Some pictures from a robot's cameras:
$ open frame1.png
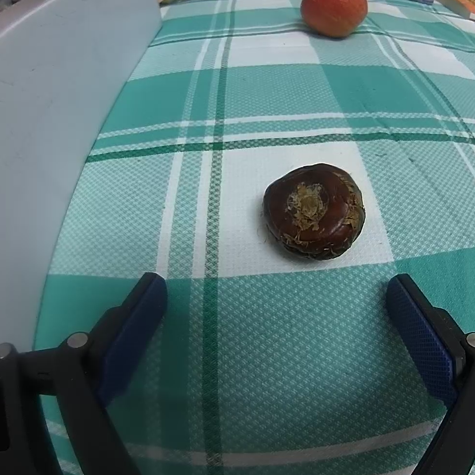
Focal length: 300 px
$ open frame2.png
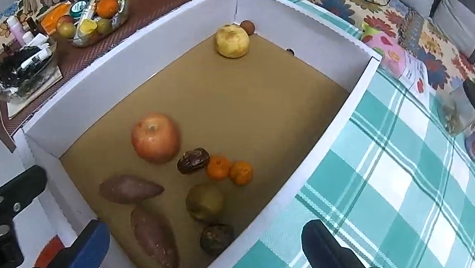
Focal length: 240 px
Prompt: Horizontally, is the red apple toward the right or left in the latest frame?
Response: Left

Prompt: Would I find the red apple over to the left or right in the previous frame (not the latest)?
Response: Right

